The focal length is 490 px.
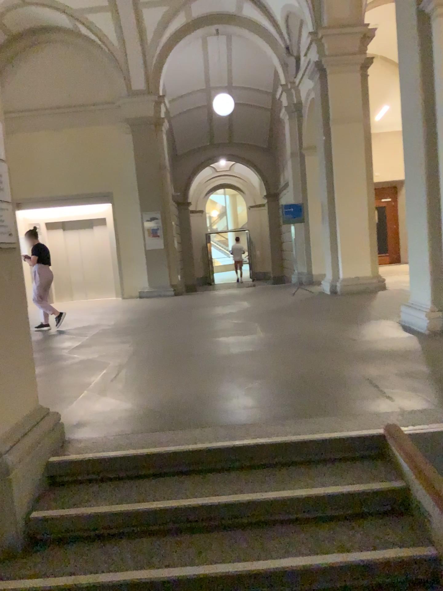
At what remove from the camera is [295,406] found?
3166 mm

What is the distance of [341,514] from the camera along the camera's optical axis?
7.64 ft

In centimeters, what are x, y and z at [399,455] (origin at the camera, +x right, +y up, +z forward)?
(83, -76, 230)

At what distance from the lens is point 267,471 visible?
2559 mm

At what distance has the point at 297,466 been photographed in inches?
101

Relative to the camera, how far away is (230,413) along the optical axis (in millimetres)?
3129

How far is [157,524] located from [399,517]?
114cm

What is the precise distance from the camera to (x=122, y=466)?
8.53 ft

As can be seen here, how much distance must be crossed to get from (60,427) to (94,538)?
0.74 m

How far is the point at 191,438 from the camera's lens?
9.09 feet

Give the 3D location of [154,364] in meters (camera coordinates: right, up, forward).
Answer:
(-0.63, -0.66, 4.57)

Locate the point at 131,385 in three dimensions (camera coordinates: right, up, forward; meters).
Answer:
(-0.73, -0.74, 3.94)

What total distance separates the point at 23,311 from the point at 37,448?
2.41 ft

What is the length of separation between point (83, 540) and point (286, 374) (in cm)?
208

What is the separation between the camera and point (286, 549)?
213 cm

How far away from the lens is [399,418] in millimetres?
2801

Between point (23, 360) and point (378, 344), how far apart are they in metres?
3.27
